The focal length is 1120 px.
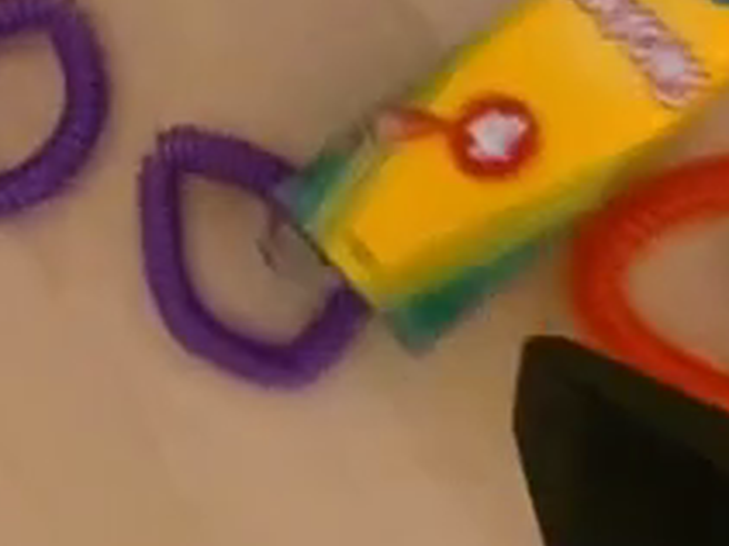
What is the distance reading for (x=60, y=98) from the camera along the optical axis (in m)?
0.221

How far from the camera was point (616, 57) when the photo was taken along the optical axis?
0.617 feet

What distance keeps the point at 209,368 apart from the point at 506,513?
0.060m

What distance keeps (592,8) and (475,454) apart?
0.268ft

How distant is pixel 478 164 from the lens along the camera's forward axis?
0.192m

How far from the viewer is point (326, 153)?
0.661 ft

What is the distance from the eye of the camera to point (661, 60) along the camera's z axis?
0.187 metres

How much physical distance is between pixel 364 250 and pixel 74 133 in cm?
6.6

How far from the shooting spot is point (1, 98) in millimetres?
223

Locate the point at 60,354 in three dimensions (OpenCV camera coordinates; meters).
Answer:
(-0.062, 0.017, 0.225)

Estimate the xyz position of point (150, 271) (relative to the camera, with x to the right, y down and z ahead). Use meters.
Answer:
(-0.042, 0.000, 0.218)

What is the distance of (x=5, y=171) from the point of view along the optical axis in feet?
0.730

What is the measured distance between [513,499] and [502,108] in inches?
2.83

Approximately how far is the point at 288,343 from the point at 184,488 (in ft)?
0.120

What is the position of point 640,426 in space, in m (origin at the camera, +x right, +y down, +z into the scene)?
(0.020, 0.011, 0.092)

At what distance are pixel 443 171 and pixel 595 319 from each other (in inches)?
1.51

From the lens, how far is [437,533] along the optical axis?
0.218 meters

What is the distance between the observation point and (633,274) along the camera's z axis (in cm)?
20.9
